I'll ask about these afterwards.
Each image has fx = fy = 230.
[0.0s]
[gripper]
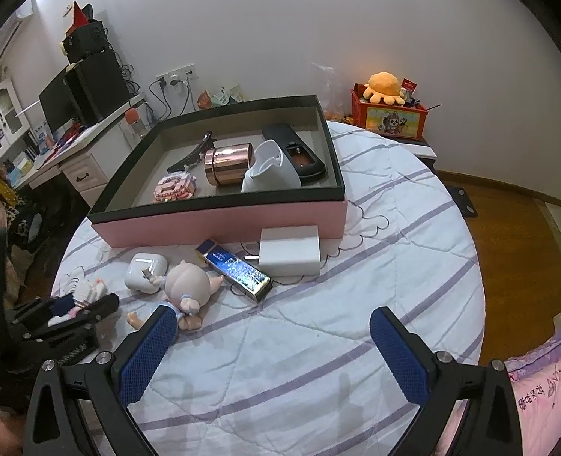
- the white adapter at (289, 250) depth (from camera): 18.5 cm
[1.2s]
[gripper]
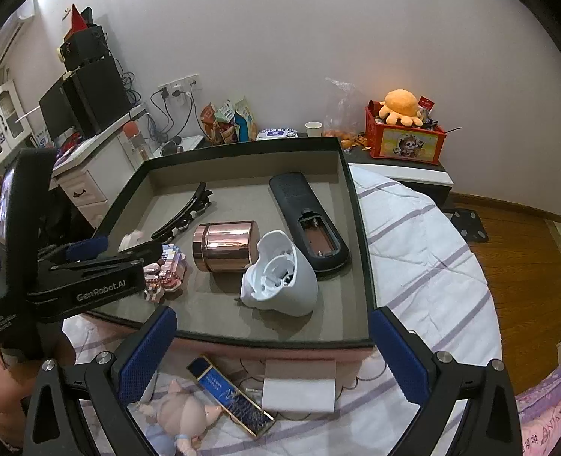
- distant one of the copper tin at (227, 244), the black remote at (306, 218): The black remote
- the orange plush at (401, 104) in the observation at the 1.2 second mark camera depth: 71.9 cm
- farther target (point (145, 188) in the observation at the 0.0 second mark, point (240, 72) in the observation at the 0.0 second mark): Point (240, 72) in the observation at the 0.0 second mark
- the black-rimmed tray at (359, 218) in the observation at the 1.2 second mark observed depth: 17.4 cm
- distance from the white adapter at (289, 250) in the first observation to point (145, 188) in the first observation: 25.6 cm
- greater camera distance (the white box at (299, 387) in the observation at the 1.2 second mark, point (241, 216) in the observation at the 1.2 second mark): Point (241, 216) in the observation at the 1.2 second mark
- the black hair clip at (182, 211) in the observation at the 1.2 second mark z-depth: 25.7 cm
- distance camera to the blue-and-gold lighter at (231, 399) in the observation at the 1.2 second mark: 13.0 cm
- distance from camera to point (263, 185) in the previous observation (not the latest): 20.7 cm
